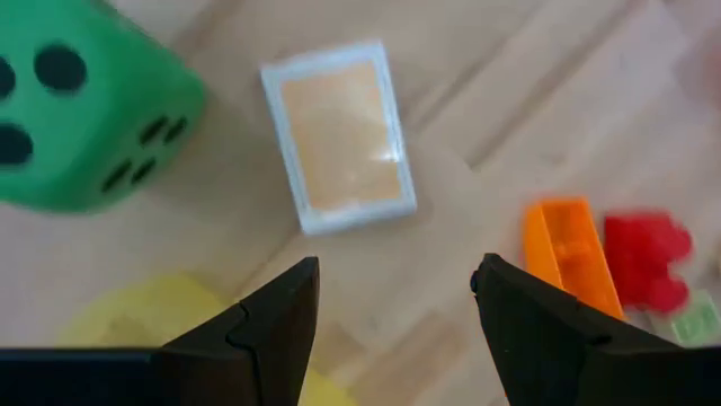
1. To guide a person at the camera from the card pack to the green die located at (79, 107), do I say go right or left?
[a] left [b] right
a
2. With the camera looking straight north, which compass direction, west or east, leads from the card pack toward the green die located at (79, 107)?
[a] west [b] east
a
